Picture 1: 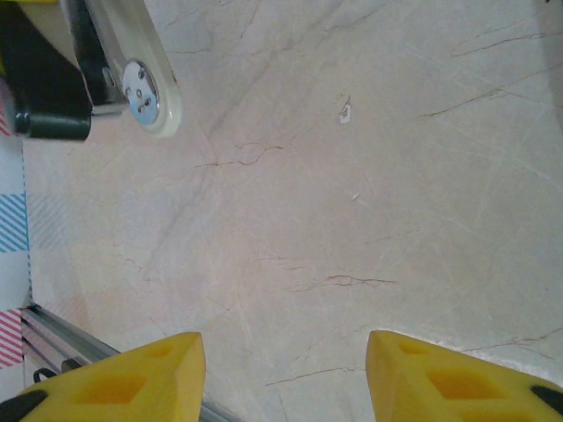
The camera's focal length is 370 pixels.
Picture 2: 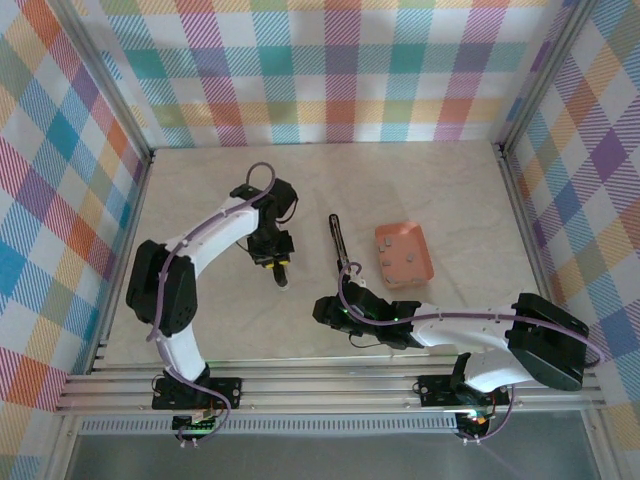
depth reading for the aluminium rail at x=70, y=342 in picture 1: 40.6 cm
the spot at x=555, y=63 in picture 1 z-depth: 10.6 cm
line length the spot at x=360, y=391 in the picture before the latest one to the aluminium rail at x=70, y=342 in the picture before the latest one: 37.8 cm
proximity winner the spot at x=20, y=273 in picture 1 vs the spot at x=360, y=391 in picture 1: The spot at x=360, y=391 in picture 1
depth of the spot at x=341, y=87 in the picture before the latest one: 15.5 cm
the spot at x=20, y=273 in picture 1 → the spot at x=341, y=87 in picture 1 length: 60.1 cm
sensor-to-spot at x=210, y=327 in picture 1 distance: 22.5 cm
